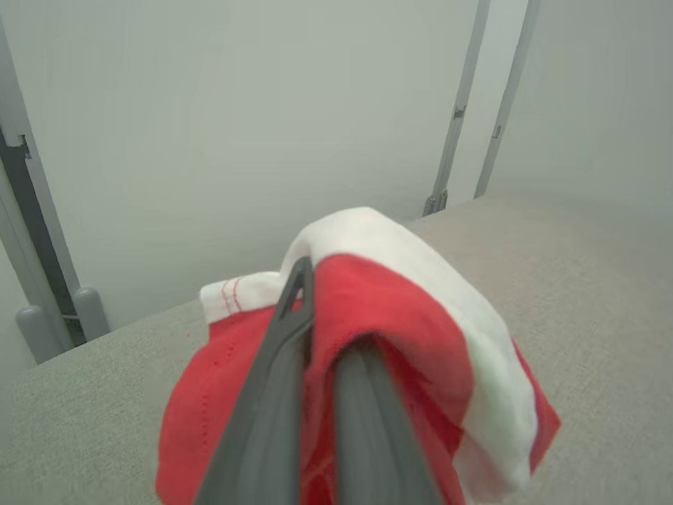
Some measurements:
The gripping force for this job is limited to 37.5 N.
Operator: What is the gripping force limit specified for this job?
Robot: The gripping force limit is 37.5 N.
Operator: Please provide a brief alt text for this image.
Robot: Gripper holding a red and white cloth above a grey surface
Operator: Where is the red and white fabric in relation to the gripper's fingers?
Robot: Between the gripper's fingers
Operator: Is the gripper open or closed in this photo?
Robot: Closed on the fabric
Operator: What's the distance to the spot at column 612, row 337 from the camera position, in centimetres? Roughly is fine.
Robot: Roughly 37 cm.
